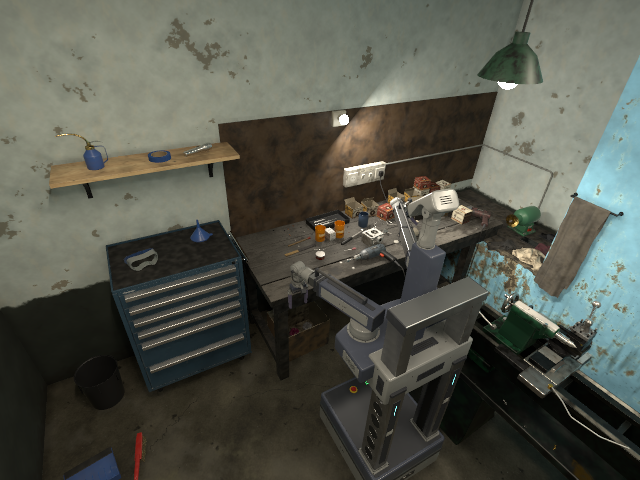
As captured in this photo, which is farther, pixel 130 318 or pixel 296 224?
pixel 296 224

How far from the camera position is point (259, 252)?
8.124 feet

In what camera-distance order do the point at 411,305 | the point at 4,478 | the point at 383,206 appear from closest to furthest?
the point at 411,305
the point at 4,478
the point at 383,206

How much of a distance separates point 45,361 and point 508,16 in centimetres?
405.9

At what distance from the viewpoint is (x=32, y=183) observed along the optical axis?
1.866 meters

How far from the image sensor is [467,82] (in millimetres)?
2938

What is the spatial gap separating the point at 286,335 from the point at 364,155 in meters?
1.426

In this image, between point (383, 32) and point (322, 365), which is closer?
point (383, 32)

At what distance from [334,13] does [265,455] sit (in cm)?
261.1

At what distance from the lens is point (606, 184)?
2070 millimetres

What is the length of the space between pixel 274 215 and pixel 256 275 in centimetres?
56.2

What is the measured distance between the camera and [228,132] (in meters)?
2.204

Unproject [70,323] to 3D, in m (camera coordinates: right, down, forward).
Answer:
(-1.578, 0.528, 2.348)

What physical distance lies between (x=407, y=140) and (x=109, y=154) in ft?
6.796

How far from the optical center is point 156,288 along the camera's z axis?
6.443ft

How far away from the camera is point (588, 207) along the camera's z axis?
2.133 metres

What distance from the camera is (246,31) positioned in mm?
1986

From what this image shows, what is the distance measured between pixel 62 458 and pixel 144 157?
1776 mm

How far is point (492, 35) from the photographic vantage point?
2819 mm

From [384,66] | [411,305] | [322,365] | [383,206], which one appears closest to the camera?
[411,305]

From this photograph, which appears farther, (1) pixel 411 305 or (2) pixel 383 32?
(2) pixel 383 32

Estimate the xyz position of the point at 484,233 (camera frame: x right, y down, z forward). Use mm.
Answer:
(1257, -50, 2837)

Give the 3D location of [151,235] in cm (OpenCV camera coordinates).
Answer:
(-104.4, -2.8, 229.9)
